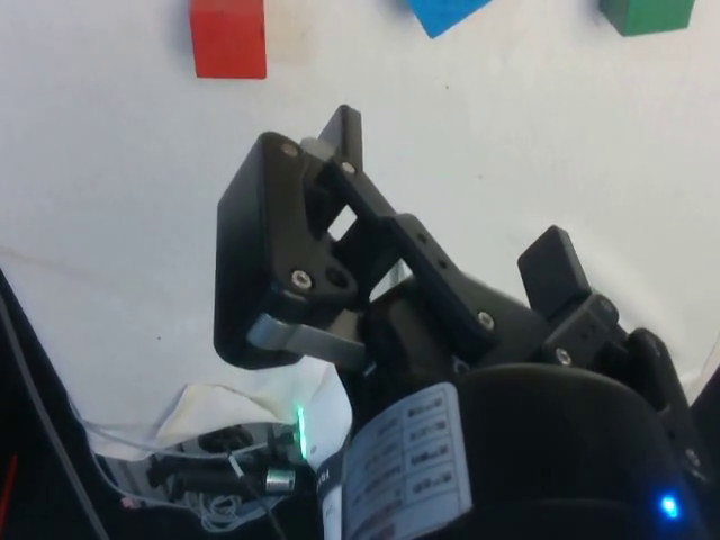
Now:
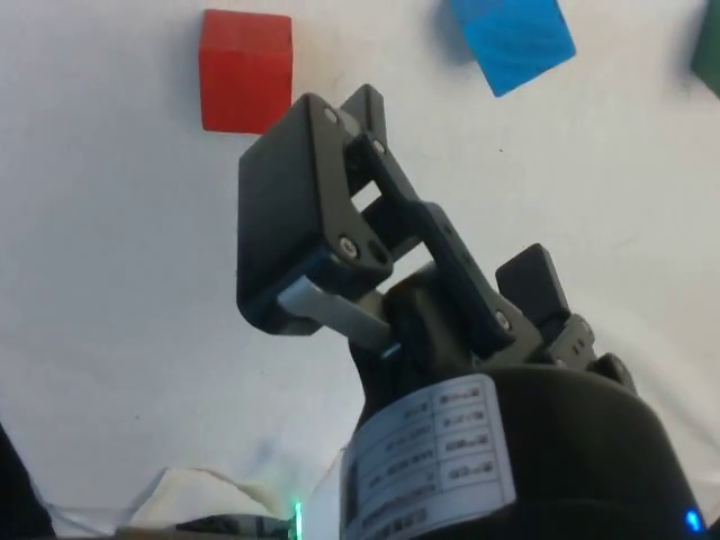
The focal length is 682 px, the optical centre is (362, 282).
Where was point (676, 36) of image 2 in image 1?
out of view
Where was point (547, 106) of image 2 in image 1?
[480, 45]
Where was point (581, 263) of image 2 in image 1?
[524, 182]
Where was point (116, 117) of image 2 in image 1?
[126, 73]
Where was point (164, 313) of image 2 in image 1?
[175, 242]
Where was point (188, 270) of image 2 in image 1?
[192, 203]
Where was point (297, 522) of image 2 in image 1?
[300, 425]
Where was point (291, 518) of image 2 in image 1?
[295, 422]
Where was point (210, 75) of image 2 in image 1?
[200, 33]
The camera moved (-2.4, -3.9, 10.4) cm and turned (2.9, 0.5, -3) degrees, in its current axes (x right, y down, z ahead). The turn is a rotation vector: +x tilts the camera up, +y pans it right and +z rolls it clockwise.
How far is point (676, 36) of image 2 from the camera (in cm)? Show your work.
In image 1: out of view, so can't triangulate
Depth ~ 42.8 cm
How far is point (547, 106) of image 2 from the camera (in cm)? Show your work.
In image 1: (480, 45)
Lens distortion: small
Corrected for the turn = (480, 45) rotated by (-2.9, -0.5, 3) degrees = (483, 90)
Disparity in x = 483 - 547 = -64 px
Pixels from centre = 483 - 362 = 121 px
Depth = (focal length * move right - pixels from centre * move ahead) / disparity = (682 * (-2.4) - 121 * 10.4) / (-64) = (-1636.8 - 1258.4) / (-64) = -2895.2 / (-64) = 45.2 cm
